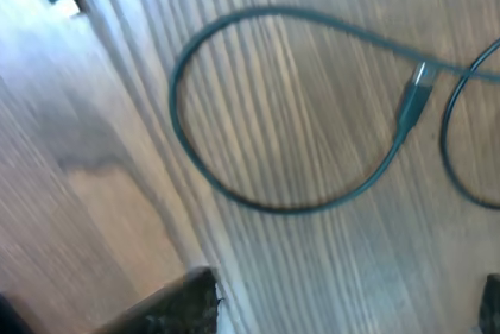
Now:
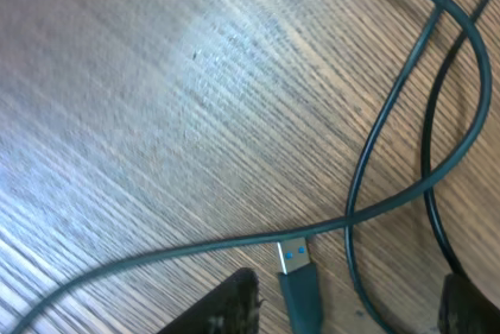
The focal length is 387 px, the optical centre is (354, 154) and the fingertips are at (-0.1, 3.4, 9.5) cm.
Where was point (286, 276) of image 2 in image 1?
[415, 86]
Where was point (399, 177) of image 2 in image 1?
out of view
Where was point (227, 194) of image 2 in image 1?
[406, 10]
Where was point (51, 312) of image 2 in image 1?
[254, 18]
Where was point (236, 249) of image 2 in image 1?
[391, 50]
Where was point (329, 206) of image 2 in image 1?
[461, 58]
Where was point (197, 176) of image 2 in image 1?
out of view
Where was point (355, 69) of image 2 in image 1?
out of view
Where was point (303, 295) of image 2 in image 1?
[415, 104]
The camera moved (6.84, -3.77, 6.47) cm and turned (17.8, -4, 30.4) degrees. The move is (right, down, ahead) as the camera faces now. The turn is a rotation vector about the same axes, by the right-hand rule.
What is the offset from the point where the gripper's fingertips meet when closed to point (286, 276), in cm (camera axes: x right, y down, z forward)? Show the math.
Same point in image 1: (415, 86)
Lens distortion: small
Corrected for the turn = (415, 86) rotated by (-17.8, 4, -30.4) degrees = (429, 173)
Shift in x = 429 - 286 = 143 px
Pixels from centre = 429 - 354 = 75 px
Depth = (focal length × move right - pixels from centre × move ahead) / shift = (387 × 6.84 - 75 × 6.47) / 143 = (2647.08 - 485.25) / 143 = 2161.83 / 143 = 15.1 cm
Right of the camera = (x - centre x) × depth / focal length = (286 - 354) × 15.1 / 387 = -2.7 cm
Down from the camera = (y - centre y) × depth / focal length = (276 - 154) × 15.1 / 387 = 4.8 cm
From the fingertips = (right, down, depth) - fingertips = (-2.7, 4.8, 15.1) - (-0.1, 3.4, 9.5) = (-2.6, 1.4, 5.6) cm
Would the fingertips close on that exact spot? no
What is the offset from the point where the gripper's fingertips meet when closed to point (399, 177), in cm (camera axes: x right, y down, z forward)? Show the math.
Same point in image 1: out of view, so can't triangulate
Estimated depth ≈ 16.7 cm
Right of the camera = (x - centre x) × depth / focal length = (399 - 354) × 16.7 / 387 = 1.9 cm
Down from the camera = (y - centre y) × depth / focal length = (177 - 154) × 16.7 / 387 = 1.0 cm
From the fingertips = (right, down, depth) - fingertips = (1.9, 1.0, 16.7) - (-0.1, 3.4, 9.5) = (2.0, -2.4, 7.2) cm
Would the fingertips close on that exact spot? no
